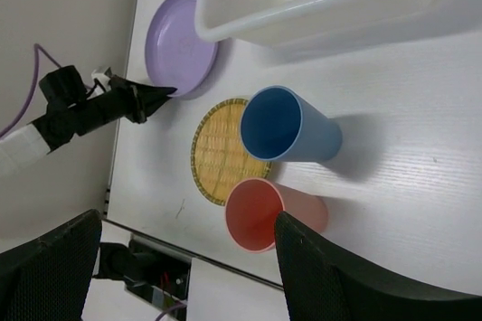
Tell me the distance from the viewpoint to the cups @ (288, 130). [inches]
18.3 inches
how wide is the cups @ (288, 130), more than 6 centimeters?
yes
